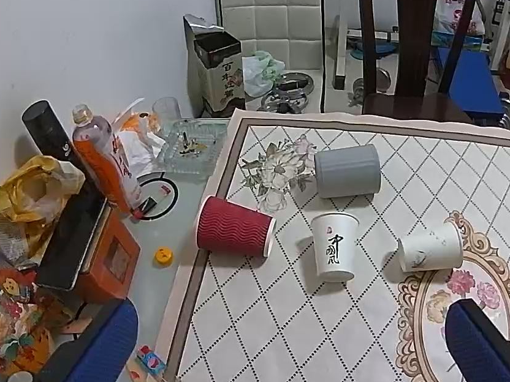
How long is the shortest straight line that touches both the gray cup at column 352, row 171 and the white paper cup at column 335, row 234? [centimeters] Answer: 6.5
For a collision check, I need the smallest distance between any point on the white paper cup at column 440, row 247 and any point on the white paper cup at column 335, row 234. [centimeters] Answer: 6.5
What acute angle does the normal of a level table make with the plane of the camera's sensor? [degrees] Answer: 50
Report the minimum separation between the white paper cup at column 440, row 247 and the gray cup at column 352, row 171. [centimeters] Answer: 11.0
